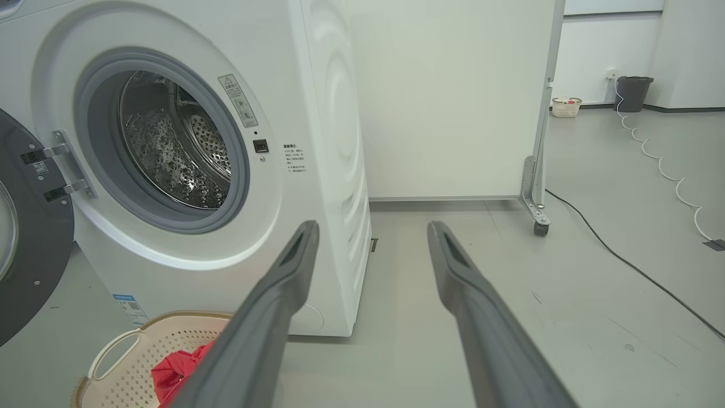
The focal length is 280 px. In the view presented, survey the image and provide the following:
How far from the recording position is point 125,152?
1.777 ft

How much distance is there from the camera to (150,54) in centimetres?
39.1

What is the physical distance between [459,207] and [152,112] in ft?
3.533

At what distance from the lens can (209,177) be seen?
0.817 meters

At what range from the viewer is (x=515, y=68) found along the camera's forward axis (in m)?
0.853

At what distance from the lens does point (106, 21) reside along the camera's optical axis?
36.1cm

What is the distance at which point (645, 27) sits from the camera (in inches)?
96.91

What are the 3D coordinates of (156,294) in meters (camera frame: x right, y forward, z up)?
(-0.470, 0.620, -0.158)

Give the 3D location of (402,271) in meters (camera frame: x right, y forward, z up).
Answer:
(0.123, 0.847, -0.141)

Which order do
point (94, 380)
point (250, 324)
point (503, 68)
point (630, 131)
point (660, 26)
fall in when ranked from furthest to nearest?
point (660, 26), point (630, 131), point (503, 68), point (94, 380), point (250, 324)

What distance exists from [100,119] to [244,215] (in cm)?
29.8

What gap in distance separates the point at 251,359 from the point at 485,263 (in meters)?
0.879

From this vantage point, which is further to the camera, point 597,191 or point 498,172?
point 597,191

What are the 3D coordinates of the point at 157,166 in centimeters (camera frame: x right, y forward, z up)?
(-50.6, 67.2, 14.4)

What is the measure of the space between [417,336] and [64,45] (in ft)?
2.664

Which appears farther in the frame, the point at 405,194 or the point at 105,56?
the point at 405,194

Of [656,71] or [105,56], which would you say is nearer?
[105,56]

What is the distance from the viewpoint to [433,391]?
0.527m

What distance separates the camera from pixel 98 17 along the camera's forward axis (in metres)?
0.357

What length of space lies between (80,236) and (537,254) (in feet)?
3.848

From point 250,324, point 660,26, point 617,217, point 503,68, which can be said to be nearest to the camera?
point 250,324

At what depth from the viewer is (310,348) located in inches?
25.28

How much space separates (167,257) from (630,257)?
1210mm
